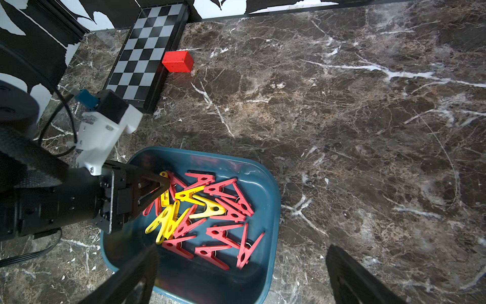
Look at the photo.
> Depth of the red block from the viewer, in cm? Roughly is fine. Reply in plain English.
About 36 cm from the camera.
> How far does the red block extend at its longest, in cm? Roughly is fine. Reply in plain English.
About 7 cm.
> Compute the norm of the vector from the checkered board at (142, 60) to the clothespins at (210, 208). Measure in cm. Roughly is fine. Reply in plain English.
About 36 cm apart.
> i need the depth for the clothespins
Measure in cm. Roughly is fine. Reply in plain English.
About 27 cm.
